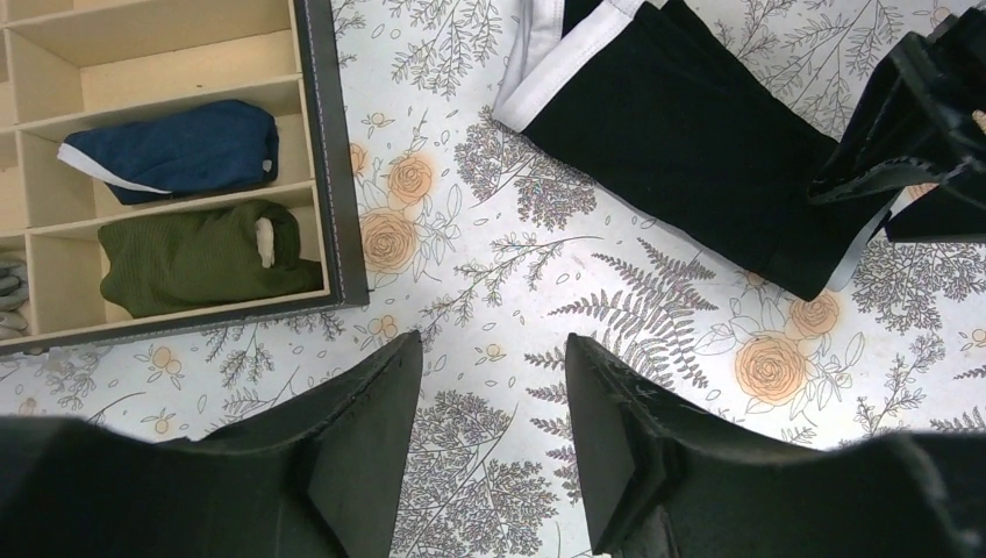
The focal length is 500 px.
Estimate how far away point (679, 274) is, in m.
0.29
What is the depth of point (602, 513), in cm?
9.7
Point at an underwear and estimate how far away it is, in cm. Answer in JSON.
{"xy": [686, 128], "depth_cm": 28.6}
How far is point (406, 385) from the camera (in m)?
0.14
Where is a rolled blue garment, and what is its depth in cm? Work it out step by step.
Pixel: (176, 145)
Opposite edges: (164, 116), (175, 197)
Apparent span = √((175 − 164)² + (197 − 116)²) = 82 px
Actual span ≈ 4.2 cm
Depth = focal length × actual span / apparent span = 500 × 4.2 / 82 = 25.6 cm
